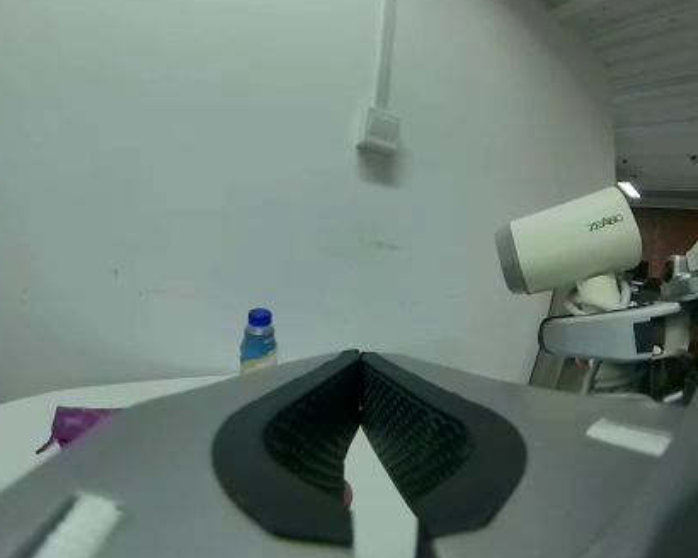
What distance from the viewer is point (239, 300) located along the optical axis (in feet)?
1.770

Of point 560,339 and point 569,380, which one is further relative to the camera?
point 569,380

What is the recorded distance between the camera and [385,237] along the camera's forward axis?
630 mm

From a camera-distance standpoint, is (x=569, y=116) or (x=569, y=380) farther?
(x=569, y=380)

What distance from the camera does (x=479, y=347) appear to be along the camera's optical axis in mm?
894

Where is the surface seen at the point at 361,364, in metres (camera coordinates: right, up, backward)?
(0.005, -0.037, -0.110)

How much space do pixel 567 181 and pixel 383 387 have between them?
144.6 cm

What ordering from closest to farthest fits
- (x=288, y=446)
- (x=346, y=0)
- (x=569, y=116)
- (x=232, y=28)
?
1. (x=288, y=446)
2. (x=232, y=28)
3. (x=346, y=0)
4. (x=569, y=116)

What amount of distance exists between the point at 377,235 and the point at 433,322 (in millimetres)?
336

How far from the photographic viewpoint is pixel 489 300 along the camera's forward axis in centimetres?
85.2

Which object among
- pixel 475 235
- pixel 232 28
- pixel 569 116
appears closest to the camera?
pixel 232 28

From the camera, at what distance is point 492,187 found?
2.426 feet

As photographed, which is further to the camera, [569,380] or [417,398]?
[569,380]

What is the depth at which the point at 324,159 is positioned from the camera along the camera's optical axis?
1.719ft

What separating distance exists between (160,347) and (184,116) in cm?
49.2

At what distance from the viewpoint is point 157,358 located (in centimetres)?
50.1

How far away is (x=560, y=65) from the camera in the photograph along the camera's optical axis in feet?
2.657

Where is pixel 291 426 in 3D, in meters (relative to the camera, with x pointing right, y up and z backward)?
(-0.017, -0.045, -0.075)

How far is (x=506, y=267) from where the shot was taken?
0.197 m

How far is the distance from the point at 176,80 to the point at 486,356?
49.48 inches

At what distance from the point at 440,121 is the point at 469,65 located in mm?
270

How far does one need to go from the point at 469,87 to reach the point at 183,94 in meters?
0.797

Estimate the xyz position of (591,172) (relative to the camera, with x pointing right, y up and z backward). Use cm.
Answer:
(145.0, 56.7, -108.3)
